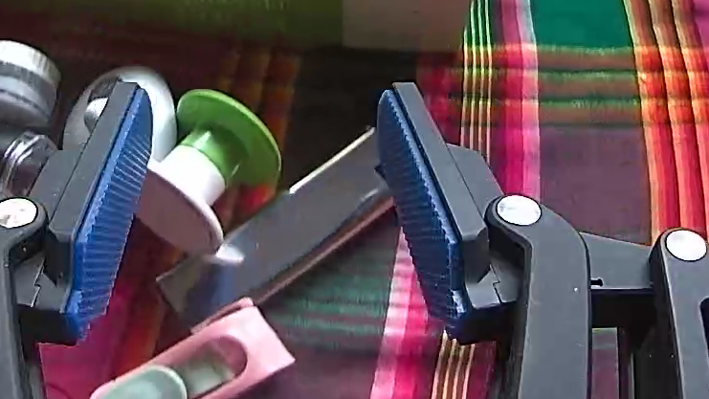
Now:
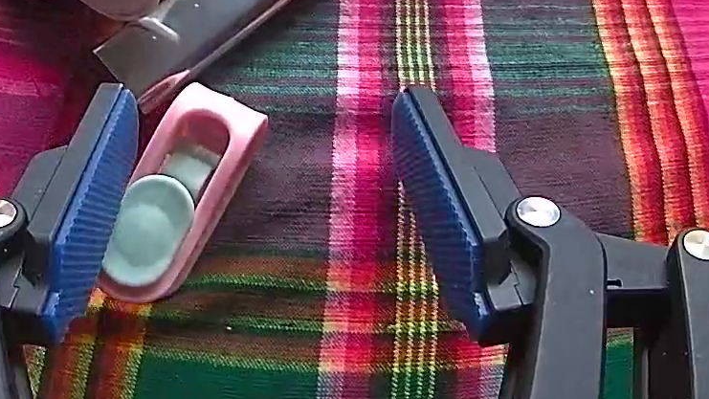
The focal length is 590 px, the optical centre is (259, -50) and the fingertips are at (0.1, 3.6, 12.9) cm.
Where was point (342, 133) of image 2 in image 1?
[383, 368]
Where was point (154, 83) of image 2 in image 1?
[210, 314]
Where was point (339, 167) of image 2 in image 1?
out of view
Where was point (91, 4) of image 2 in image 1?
[154, 230]
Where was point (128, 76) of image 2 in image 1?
[186, 306]
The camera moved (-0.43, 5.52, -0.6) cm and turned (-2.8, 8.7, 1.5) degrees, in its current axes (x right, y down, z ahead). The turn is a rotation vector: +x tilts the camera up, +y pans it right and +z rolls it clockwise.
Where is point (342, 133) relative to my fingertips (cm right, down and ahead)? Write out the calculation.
Same point in image 1: (383, 368)
Lens distortion: too large to triangulate
Depth ≈ 13.2 cm
Right of the camera ≈ 1.9 cm
Down from the camera ≈ 4.3 cm
Offset = (right, down, depth) − fingertips = (1.9, 4.3, 13.2) − (0.1, 3.6, 12.9) = (1.8, 0.7, 0.3) cm
Between the fingers? yes
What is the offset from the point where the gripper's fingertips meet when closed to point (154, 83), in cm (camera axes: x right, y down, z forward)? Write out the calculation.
Same point in image 1: (210, 314)
Lens distortion: too large to triangulate
Depth ≈ 13.3 cm
Right of the camera = (x − centre x) × depth ÷ focal length = (154 − 259) × 13.3 ÷ 590 = -2.4 cm
Down from the camera = (y − centre y) × depth ÷ focal length = (83 − (-50)) × 13.3 ÷ 590 = 3.0 cm
Offset = (right, down, depth) − fingertips = (-2.4, 3.0, 13.3) − (0.1, 3.6, 12.9) = (-2.5, -0.6, 0.4) cm
Between the fingers? maybe
